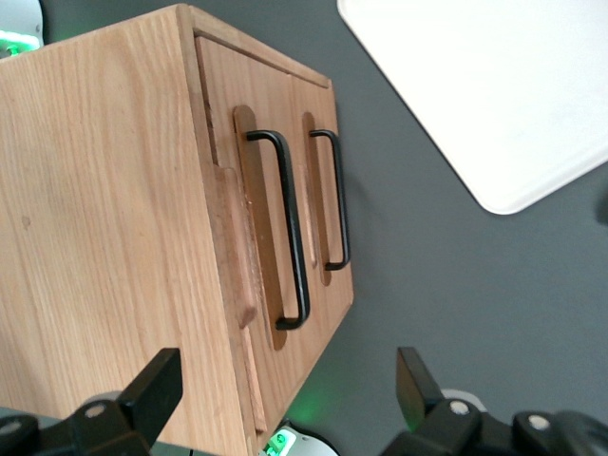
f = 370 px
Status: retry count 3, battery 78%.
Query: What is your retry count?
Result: 3 retries
Query: How much more remote from the camera is the spot at pixel x=363, y=30 than the handle near x=293, y=238? Give it in inches.
Result: ~7.9 in
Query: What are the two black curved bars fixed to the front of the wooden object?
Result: They are door handles.
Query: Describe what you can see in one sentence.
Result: A light wooden cabinet with two doors and black handles stands on a dark grey surface, with a white flat object with rounded corners at the upper right and black gripper fingers at the bottom edge.
Query: Depth check: which is nearer the camera, the spot at pixel x=81, y=313 or the spot at pixel x=100, y=413?
Result: the spot at pixel x=100, y=413
